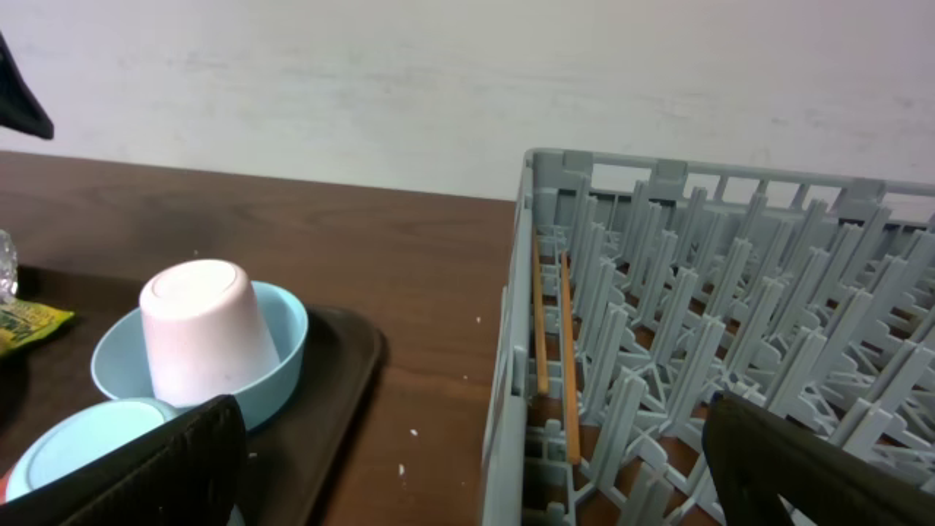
If a grasp were aimed at the exact centre of this view, on which side of the gripper would the white cup be, right or left?
left

To drag the white cup toward the middle of the image, which side of it do you hold, left or right?
right

